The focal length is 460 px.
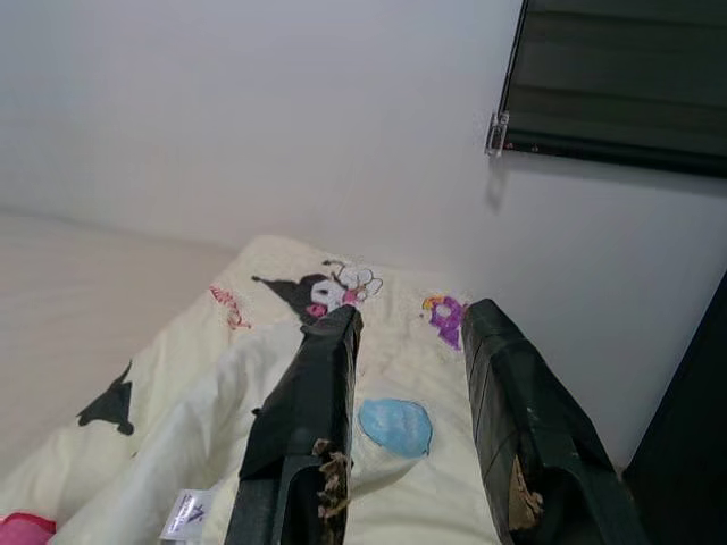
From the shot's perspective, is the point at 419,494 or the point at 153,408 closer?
the point at 419,494

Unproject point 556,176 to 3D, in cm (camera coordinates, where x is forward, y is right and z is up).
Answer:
(89.5, 37.5, 17.2)

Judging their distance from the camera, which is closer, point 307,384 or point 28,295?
point 307,384

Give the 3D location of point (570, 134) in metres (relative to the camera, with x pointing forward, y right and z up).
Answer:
(0.853, 0.385, 0.242)

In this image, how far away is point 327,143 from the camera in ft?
3.11

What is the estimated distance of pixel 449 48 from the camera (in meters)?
0.85

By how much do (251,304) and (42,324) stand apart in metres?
0.38

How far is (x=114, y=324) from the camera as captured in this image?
818 millimetres

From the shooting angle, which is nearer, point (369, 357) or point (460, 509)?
point (460, 509)

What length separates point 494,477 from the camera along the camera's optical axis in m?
0.08

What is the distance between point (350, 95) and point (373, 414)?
63.6cm

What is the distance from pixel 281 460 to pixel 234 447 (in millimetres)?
475

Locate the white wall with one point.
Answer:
(228, 112)

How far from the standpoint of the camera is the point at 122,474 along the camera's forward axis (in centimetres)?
39.2

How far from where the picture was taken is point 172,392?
0.61 meters

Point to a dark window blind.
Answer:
(620,84)

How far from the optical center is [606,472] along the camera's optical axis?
0.209 ft

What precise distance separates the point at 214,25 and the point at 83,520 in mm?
854

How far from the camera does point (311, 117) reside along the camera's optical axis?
3.061 feet
